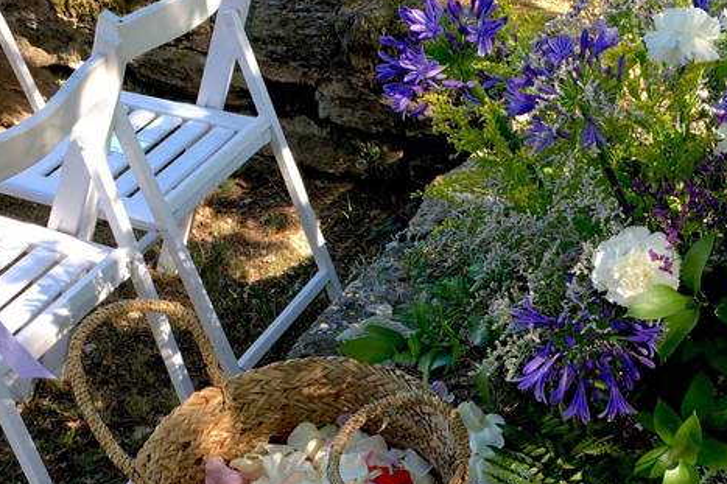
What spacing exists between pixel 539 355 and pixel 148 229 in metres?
1.53

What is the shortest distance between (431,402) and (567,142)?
55cm

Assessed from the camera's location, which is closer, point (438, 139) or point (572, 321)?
point (572, 321)

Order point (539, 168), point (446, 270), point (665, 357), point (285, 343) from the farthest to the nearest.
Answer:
point (285, 343) > point (446, 270) > point (539, 168) > point (665, 357)

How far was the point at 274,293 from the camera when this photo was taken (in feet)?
12.5

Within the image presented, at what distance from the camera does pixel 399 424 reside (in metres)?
2.49

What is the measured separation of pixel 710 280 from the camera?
2136 mm

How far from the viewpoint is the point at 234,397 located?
246 cm

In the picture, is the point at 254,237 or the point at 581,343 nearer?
the point at 581,343

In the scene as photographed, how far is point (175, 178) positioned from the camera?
10.3 ft

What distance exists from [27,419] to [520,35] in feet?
5.96

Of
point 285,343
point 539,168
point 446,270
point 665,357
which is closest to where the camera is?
point 665,357

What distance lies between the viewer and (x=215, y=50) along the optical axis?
131 inches

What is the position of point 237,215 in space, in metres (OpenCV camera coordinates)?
(-0.43, -0.09, 4.18)

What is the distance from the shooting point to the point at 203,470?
2453 millimetres

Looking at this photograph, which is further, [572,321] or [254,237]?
[254,237]

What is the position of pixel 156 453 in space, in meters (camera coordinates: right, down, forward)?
(-0.39, 0.39, 2.28)

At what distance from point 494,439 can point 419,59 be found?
76 centimetres

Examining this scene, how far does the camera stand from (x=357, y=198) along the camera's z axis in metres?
4.20

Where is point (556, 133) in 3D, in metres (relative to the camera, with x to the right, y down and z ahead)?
(0.32, -0.18, 2.03)

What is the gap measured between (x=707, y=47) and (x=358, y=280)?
1.41m

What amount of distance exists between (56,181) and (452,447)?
145 cm

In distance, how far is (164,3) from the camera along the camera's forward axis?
280cm
